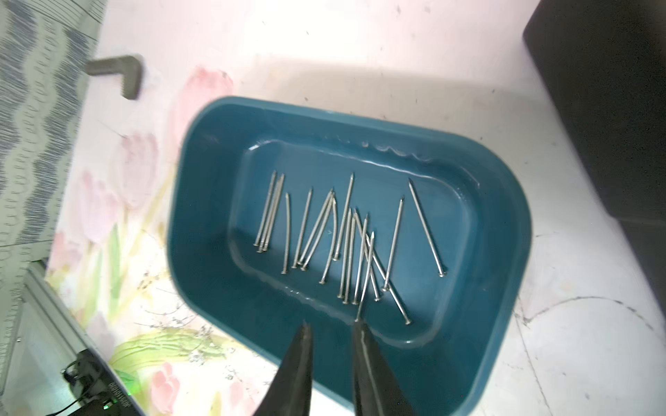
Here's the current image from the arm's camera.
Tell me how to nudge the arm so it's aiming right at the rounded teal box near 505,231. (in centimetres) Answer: Translate 9.3 centimeters right and 2.0 centimeters up.
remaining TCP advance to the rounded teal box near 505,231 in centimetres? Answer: I'd say 4.4 centimeters.
